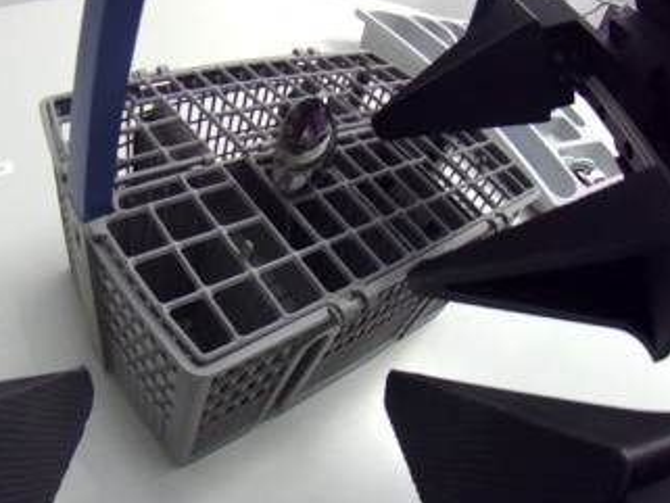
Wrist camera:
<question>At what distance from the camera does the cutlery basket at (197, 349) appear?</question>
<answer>Depth: 0.121 meters.</answer>
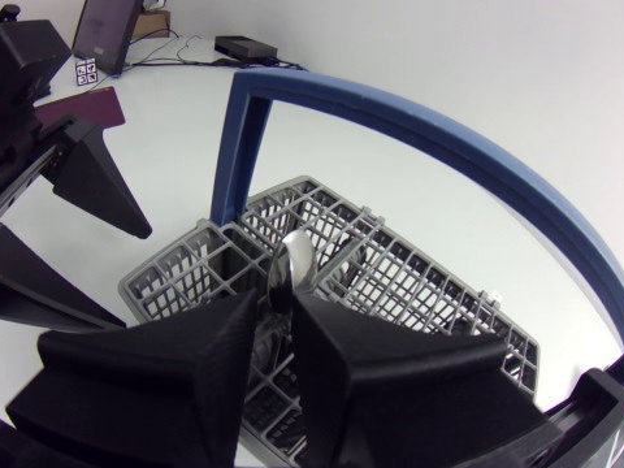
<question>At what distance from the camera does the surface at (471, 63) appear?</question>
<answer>Depth: 0.475 meters.</answer>
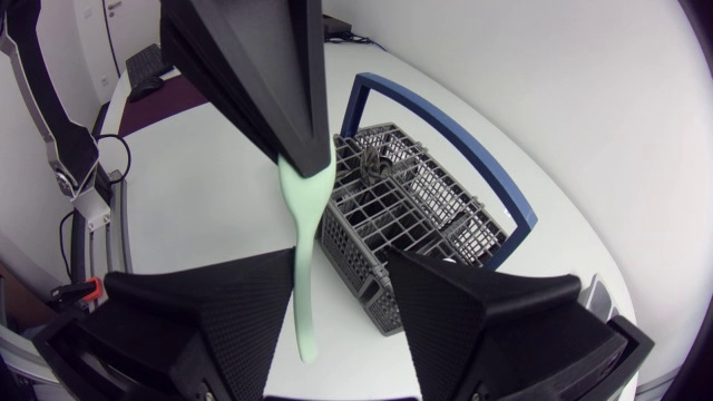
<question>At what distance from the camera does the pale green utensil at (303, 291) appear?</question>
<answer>Depth: 0.099 meters.</answer>
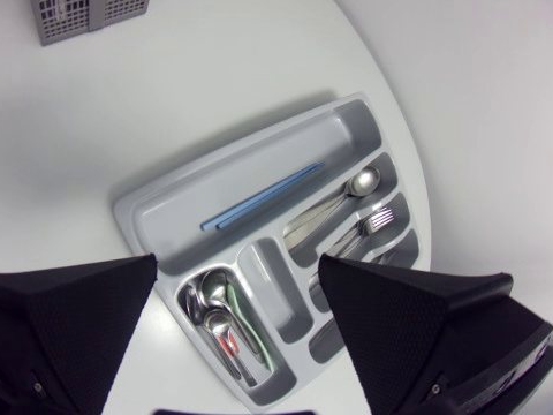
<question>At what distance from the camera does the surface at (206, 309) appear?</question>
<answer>Depth: 0.238 meters.</answer>
